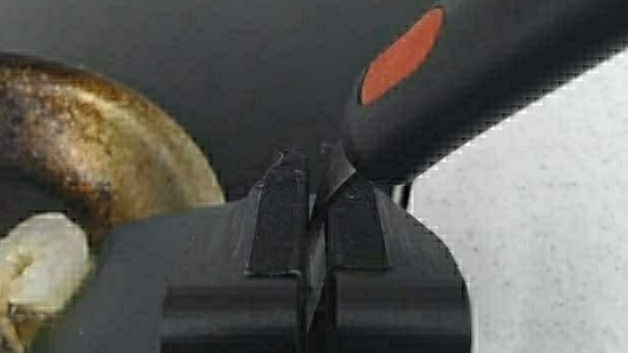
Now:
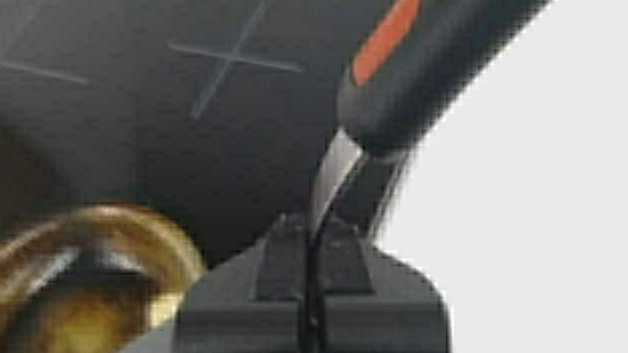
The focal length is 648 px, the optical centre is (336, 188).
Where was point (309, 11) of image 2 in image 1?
out of view
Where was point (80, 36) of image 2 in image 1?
out of view
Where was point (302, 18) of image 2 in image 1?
out of view
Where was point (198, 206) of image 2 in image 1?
[145, 33]
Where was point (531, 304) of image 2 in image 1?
out of view
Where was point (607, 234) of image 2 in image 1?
out of view
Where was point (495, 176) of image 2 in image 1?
out of view
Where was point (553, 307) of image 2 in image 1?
out of view
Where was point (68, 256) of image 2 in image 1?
out of view
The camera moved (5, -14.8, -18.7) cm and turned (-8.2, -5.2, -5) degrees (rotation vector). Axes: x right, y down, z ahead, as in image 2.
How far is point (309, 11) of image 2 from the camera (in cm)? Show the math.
Match in image 1: out of view, so can't triangulate
Depth by eye ≈ 59.3 cm
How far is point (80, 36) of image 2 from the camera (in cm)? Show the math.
Match in image 1: out of view, so can't triangulate
Depth by eye ≈ 64.0 cm
